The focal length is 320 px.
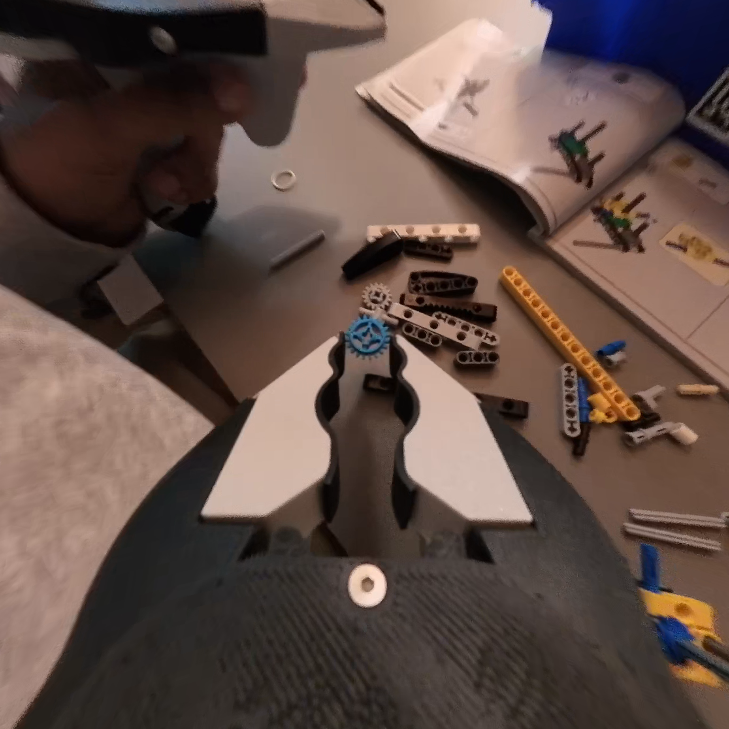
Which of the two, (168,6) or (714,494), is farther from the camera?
(714,494)

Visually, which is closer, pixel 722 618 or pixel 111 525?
pixel 111 525

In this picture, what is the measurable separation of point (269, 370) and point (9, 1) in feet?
0.480

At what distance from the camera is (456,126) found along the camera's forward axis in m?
0.219

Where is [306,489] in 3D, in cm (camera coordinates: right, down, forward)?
(-1.2, 2.7, 6.8)

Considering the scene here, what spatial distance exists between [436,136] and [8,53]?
0.208 meters

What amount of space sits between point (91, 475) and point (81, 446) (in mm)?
12

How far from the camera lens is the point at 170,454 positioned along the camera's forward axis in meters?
0.142

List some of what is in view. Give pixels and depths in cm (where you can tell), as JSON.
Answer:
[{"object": "small blue gear", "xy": [366, 337], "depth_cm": 15.5}, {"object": "grey gear", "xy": [376, 294], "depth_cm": 19.0}, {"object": "grey axle", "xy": [297, 245], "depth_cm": 20.2}, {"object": "long yellow beam", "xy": [564, 339], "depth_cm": 17.6}, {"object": "white ring", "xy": [283, 179]}]

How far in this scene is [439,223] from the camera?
208mm

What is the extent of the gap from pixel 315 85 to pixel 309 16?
0.158 m

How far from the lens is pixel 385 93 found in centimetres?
23.6

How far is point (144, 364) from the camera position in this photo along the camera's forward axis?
0.635ft

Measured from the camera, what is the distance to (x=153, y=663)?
0.139 feet

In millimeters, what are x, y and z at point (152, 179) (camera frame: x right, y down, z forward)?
(-108, -94, 164)

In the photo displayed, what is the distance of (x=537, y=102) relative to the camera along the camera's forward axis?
21.1 cm

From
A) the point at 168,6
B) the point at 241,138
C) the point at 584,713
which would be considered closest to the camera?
the point at 584,713

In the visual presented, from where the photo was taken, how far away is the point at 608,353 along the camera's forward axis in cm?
17.1
